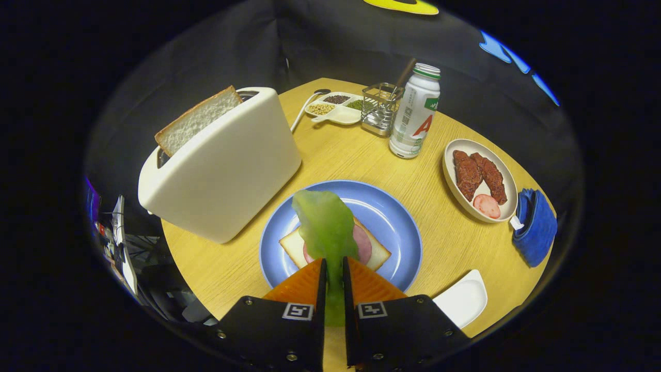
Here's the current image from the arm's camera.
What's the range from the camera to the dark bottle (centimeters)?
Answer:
I can't see the dark bottle here.
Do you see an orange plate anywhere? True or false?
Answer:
false
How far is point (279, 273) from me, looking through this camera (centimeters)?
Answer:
roughly 17.7 cm
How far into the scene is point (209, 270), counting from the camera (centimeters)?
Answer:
roughly 18.6 cm
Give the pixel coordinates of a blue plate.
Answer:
(395, 217)
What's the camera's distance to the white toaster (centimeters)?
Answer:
roughly 15.2 cm
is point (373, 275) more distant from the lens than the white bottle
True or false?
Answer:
false
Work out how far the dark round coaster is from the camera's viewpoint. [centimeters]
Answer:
I can't find the dark round coaster in this picture.
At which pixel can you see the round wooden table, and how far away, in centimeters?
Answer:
(444, 243), 19.1 cm
